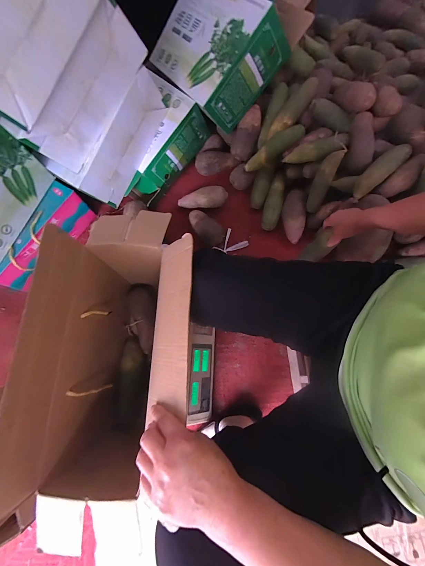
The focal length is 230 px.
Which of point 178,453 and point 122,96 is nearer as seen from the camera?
point 178,453

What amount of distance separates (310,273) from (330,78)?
802 millimetres

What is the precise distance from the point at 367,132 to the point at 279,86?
0.983 ft

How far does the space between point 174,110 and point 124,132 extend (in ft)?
0.623

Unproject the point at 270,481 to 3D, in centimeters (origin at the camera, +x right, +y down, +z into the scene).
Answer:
(9.8, 33.0, 39.0)

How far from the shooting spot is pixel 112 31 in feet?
1.663

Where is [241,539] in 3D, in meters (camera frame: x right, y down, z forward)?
(0.027, 0.235, 0.214)

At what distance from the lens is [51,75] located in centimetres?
46.2

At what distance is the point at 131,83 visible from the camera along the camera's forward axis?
22.70 inches

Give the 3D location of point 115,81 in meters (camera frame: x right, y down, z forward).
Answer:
(-0.236, -0.487, 0.566)

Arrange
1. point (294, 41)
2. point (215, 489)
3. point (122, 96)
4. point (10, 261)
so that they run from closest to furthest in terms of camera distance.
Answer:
point (215, 489), point (122, 96), point (10, 261), point (294, 41)

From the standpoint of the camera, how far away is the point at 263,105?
2.450 ft

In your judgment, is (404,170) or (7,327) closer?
(404,170)

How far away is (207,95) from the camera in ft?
2.123

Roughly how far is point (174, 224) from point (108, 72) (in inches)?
14.99

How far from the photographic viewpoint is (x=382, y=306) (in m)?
0.286

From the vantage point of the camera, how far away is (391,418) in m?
0.230

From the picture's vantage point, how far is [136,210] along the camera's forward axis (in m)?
0.769

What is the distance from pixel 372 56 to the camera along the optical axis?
2.586ft

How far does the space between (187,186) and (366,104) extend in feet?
1.872

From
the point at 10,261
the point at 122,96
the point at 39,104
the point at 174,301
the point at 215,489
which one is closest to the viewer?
the point at 215,489

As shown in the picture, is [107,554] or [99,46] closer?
[99,46]

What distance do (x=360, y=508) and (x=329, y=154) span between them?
2.631ft
